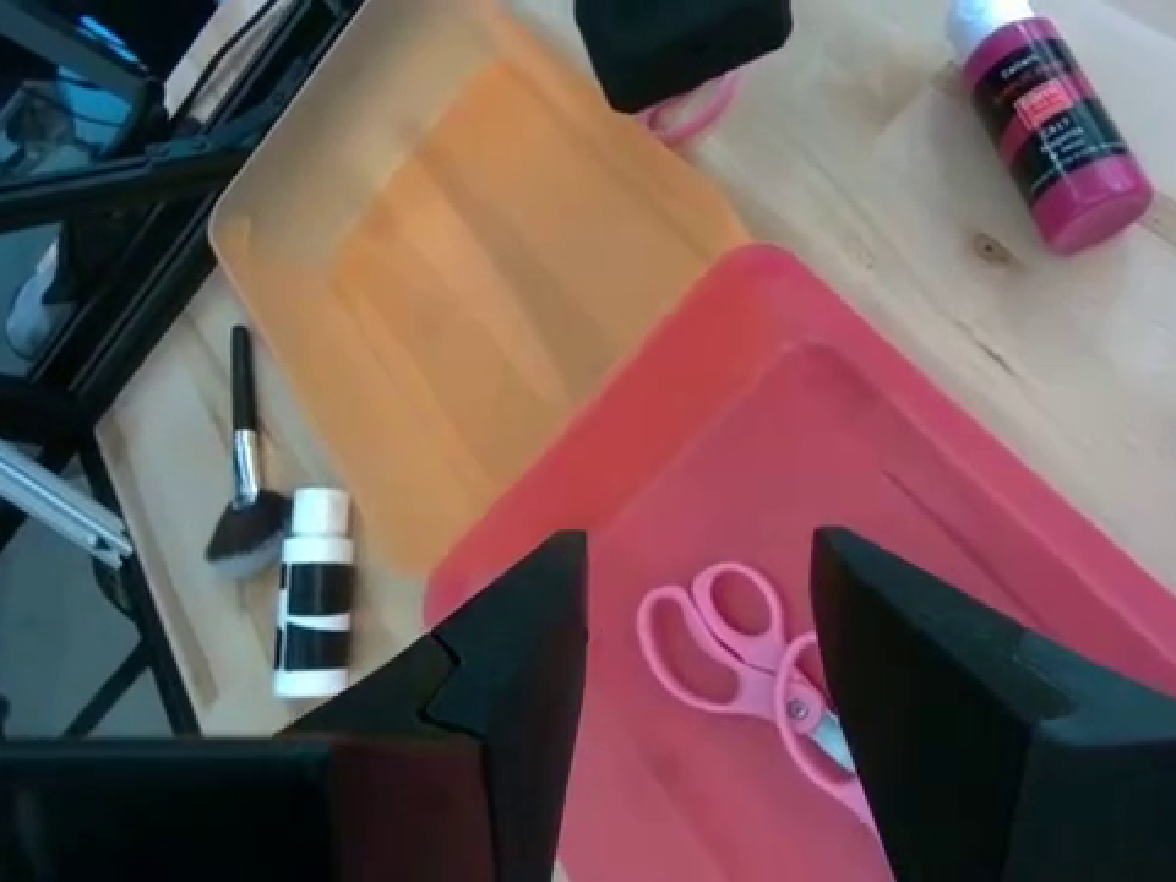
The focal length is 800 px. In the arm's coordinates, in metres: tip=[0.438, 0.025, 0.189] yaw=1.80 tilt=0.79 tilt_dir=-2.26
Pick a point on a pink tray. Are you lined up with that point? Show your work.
Pink tray: pixel (937, 530)
Going straight down, the gripper lands at: (973, 610)
Error right in the picture ≈ -0.009 m
Error up in the picture ≈ 0.027 m
Picture right, in the arm's axes = (cos(yaw), sin(yaw)) = (cos(1.80), sin(1.80)) = (-0.227, 0.974)
Picture up, in the arm's axes = (-sin(yaw), cos(yaw)) = (-0.974, -0.227)
Move = error right × picture right + error up × picture up = -0.009 × (-0.227, 0.974) + 0.027 × (-0.974, -0.227) = (-0.024, -0.015) m
New position = tip + move = (0.438, 0.025) + (-0.024, -0.015) = (0.414, 0.010) m
Distance to move = √((-0.024)² + (-0.015)²) = 0.028 m
Lined up (within 0.02 m)? 0.028 ≥ 0.02, so no
